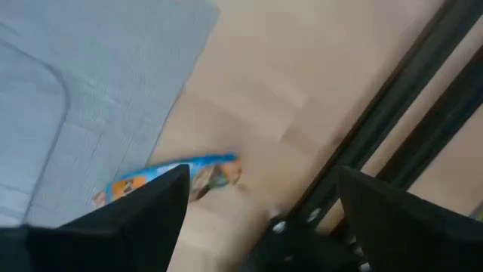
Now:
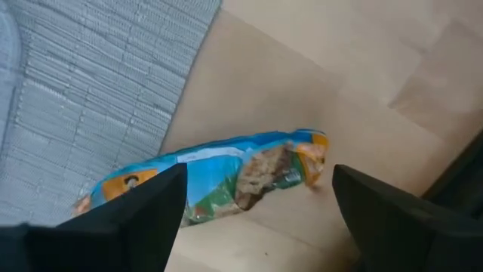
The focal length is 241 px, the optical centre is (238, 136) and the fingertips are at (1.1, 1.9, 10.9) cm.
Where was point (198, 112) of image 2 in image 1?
[170, 143]
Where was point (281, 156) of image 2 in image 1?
[215, 169]
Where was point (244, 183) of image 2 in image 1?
[195, 184]
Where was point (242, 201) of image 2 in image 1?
[194, 194]
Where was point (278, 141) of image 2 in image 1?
[214, 160]
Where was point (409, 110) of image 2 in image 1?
[291, 142]
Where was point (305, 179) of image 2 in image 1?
[229, 181]
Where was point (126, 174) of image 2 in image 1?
[126, 179]
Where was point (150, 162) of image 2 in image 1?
[140, 171]
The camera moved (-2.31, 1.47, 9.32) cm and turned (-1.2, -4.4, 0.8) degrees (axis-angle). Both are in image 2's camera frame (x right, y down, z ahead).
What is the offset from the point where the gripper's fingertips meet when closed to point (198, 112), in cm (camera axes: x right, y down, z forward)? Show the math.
Same point in image 1: (170, 143)
Lens distortion: small
Corrected for the turn = (170, 143) rotated by (1.2, 4.4, -0.8) degrees = (190, 139)
Shift in y = 139 − 112 = 27 px
Pixels from centre = 139 − 136 = 3 px
Depth = (focal length × move down − pixels from centre × move ahead) / shift = (241 × 1.47 − 3 × 9.32) / 27 = (354.27 − 27.96) / 27 = 326.31 / 27 = 12.1 cm
Right of the camera = (x − centre x) × depth / focal length = (198 − 238) × 12.1 / 241 = -2.0 cm
Down from the camera = (y − centre y) × depth / focal length = (112 − 136) × 12.1 / 241 = -1.2 cm
From the fingertips = (right, down, depth) − fingertips = (-2.0, -1.2, 12.1) − (1.1, 1.9, 10.9) = (-3.1, -3.1, 1.2) cm
Between the fingers? no
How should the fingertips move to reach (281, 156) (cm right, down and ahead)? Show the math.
Same point in image 1: (215, 169)
Lens distortion: small
Corrected for the turn = (215, 169) rotated by (1.2, 4.4, -0.8) degrees = (234, 164)
Shift in x = 234 − 281 = -47 px
Pixels from centre = 234 − 238 = -4 px
Depth = (focal length × move right − pixels from centre × move ahead) / shift = (241 × (-2.31) − (-4) × 9.32) / (-47) = (-556.71 − (-37.28)) / (-47) = -519.43 / (-47) = 11.1 cm
Right of the camera = (x − centre x) × depth / focal length = (281 − 238) × 11.1 / 241 = 2.0 cm
Down from the camera = (y − centre y) × depth / focal length = (156 − 136) × 11.1 / 241 = 0.9 cm
From the fingertips = (right, down, depth) − fingertips = (2.0, 0.9, 11.1) − (1.1, 1.9, 10.9) = (0.9, -1.0, 0.2) cm
Between the fingers? yes
